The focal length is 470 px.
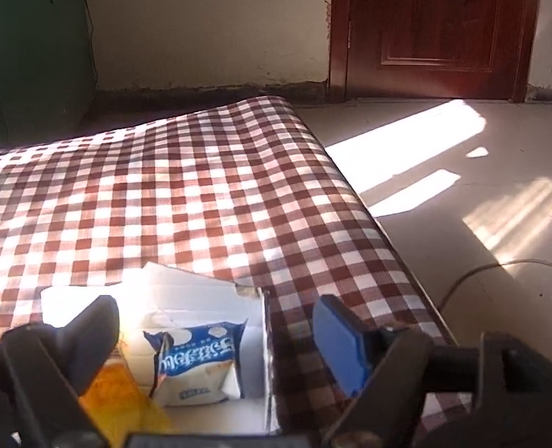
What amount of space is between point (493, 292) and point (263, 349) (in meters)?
0.839

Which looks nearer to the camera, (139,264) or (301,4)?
(139,264)

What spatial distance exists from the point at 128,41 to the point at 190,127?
3.572ft

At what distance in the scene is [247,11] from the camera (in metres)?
1.515

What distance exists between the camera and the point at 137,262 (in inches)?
15.36

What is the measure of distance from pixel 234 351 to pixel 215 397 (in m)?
0.031

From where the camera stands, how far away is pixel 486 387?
0.239 ft

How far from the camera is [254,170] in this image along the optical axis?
51.0 centimetres

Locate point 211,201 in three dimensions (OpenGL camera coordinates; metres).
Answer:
(-0.064, 0.022, -0.465)

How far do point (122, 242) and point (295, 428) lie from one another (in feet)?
0.762

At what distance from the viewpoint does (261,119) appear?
617mm

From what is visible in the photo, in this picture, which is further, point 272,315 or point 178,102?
point 178,102

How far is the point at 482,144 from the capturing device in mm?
1534

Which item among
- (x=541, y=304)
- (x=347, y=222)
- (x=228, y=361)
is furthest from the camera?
(x=541, y=304)

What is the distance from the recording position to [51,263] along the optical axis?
0.378 metres

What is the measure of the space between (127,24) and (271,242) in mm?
1344

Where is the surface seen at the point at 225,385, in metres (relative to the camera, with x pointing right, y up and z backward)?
(-0.028, -0.096, -0.269)

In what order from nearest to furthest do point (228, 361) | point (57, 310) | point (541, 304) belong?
point (228, 361), point (57, 310), point (541, 304)

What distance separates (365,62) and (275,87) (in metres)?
0.358

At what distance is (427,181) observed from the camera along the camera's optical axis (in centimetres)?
132.6

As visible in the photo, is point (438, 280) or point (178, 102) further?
point (178, 102)

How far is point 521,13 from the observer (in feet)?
5.394

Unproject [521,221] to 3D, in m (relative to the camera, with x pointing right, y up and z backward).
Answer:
(0.674, -0.003, -1.181)
